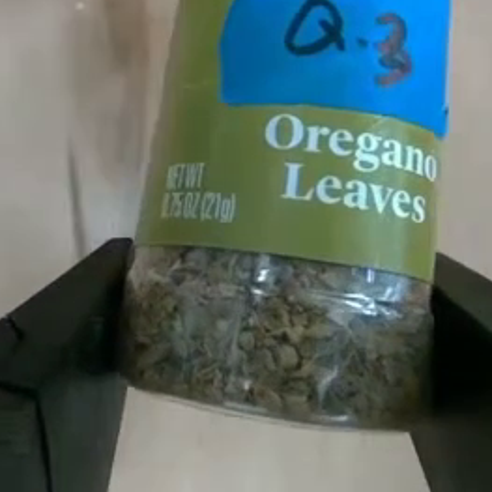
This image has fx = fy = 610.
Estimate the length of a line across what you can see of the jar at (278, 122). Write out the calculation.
Real size: about 4.0 cm
Endpoints: (160, 114), (443, 134)
Size in pixels = sqrt((443 - 160)^2 + (134 - 114)^2) = 284 px
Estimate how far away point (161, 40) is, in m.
0.155
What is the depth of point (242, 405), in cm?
7.1
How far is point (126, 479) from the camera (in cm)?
14.6
